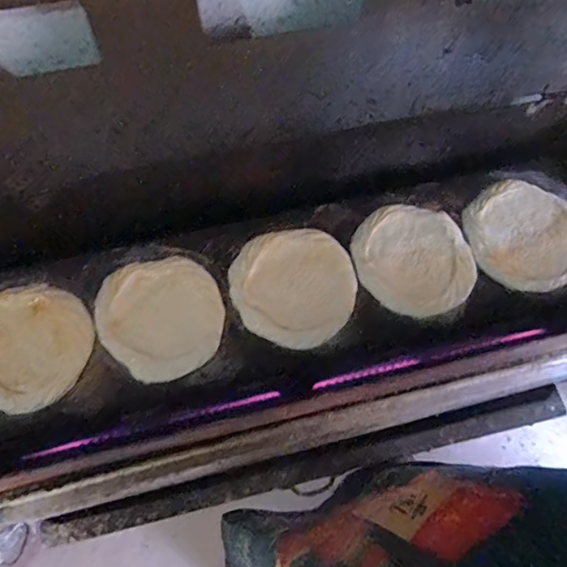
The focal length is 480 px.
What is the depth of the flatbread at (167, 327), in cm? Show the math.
Endpoints: (93, 314), (225, 314)
Real size ≈ 14.9 cm
Size in pixels = 225 − 93 = 132 px
Depth = focal length × real size ÷ size in pixels = 480 × 14.9 ÷ 132 = 54.2 cm
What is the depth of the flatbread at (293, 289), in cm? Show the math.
Endpoints: (228, 289), (358, 289)
Real size ≈ 14.9 cm
Size in pixels = 358 − 228 = 130 px
Depth = focal length × real size ÷ size in pixels = 480 × 14.9 ÷ 130 = 55.0 cm
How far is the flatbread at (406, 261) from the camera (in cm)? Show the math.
Endpoints: (353, 261), (475, 262)
Real size ≈ 14.5 cm
Size in pixels = √((475 − 353)² + (262 − 261)²) = 122 px
Depth = focal length × real size ÷ size in pixels = 480 × 14.5 ÷ 122 = 57.0 cm
